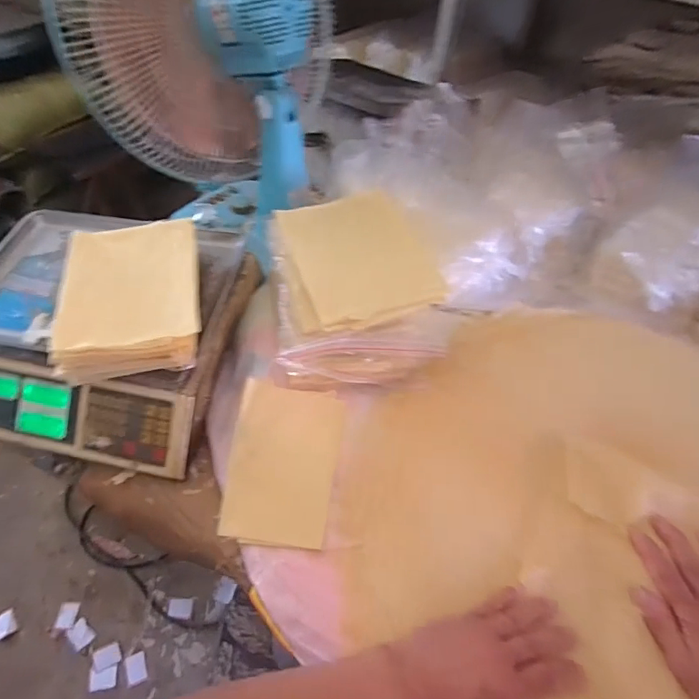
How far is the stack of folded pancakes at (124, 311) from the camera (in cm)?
55.1
